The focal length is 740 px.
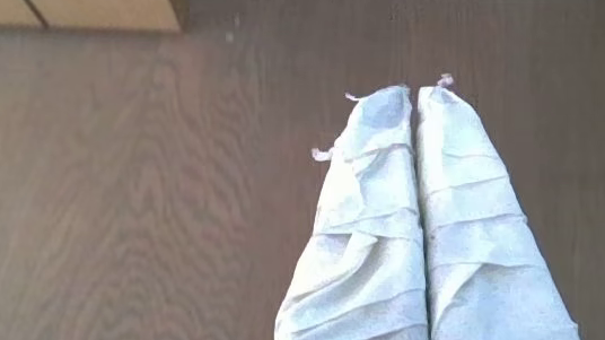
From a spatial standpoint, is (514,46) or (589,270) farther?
(514,46)

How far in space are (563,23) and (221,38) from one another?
389 mm

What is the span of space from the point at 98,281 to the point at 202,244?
0.356 ft

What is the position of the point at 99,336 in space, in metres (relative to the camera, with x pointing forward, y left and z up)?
(0.725, 0.196, -0.160)

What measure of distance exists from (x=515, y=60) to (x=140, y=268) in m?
0.458

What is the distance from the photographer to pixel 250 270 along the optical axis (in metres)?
0.739

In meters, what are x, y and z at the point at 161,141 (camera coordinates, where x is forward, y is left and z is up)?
(0.793, 0.150, 0.031)

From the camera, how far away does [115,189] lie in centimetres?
77.8

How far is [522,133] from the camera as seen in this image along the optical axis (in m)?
0.771

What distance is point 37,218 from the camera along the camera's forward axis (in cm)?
77.2

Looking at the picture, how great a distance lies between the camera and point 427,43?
0.816m

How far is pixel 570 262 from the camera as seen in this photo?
0.721m

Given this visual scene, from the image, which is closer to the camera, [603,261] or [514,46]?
[603,261]

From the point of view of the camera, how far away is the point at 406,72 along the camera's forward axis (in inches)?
31.31

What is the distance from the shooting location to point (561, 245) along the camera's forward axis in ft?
2.384

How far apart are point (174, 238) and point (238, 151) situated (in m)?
0.113

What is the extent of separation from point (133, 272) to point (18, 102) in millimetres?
241

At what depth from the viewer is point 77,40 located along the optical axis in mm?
843

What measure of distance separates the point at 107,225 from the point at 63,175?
76mm

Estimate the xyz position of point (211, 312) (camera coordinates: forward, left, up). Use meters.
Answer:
(0.727, 0.088, -0.138)
